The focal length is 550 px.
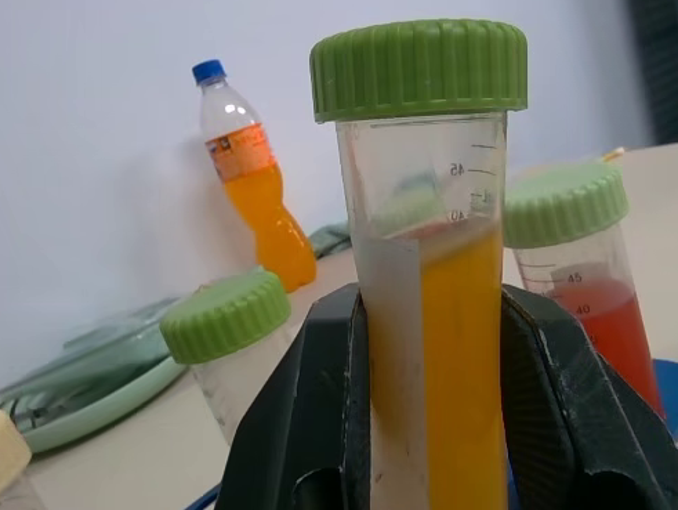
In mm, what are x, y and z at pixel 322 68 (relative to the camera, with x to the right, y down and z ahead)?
(-2, -28, 81)

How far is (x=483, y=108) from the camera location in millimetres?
76

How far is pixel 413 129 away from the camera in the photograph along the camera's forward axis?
77 mm

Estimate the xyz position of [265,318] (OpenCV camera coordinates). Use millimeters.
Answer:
(-19, 17, 146)

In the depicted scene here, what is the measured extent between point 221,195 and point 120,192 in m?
0.110

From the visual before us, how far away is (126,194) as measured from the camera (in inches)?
23.59

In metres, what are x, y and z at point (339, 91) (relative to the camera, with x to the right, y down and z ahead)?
(0.000, -0.024, 0.079)

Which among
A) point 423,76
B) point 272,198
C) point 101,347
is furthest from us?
point 272,198

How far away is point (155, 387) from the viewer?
43.8 centimetres

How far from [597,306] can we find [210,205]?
556 millimetres

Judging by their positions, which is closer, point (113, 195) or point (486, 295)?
point (486, 295)

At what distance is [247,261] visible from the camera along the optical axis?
669 millimetres

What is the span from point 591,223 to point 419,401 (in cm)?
7.3

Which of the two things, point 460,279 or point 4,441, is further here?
point 4,441

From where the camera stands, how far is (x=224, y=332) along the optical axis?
5.62 inches

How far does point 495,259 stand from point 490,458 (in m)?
0.034

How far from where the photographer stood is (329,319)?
8.3cm

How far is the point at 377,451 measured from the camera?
0.095 metres

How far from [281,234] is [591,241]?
476 mm

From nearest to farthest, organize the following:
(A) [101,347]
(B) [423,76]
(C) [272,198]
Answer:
(B) [423,76] < (A) [101,347] < (C) [272,198]

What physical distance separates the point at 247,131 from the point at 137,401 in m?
0.284

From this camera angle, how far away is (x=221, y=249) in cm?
65.2
